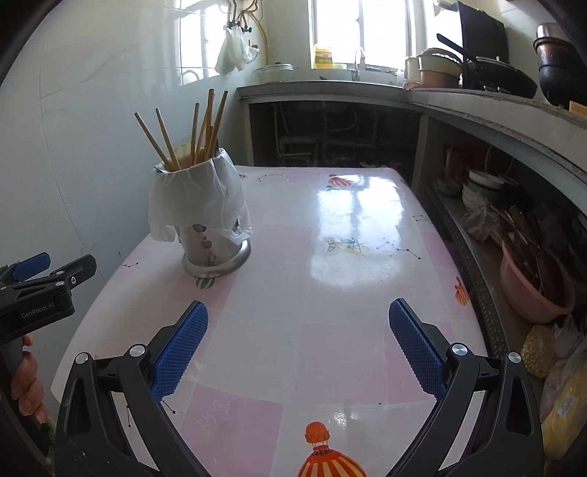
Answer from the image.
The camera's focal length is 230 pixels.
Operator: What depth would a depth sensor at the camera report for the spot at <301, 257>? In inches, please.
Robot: 13.6 inches
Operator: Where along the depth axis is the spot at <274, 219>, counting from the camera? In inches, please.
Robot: 17.1 inches
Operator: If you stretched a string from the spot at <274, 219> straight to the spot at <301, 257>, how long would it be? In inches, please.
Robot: 4.9 inches
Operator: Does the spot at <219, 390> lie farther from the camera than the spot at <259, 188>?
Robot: no
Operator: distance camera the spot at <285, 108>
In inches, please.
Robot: 58.4 inches
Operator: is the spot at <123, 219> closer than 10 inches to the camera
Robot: no
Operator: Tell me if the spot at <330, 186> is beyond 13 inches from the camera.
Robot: yes
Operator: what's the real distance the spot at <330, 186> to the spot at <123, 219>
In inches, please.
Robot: 24.8 inches
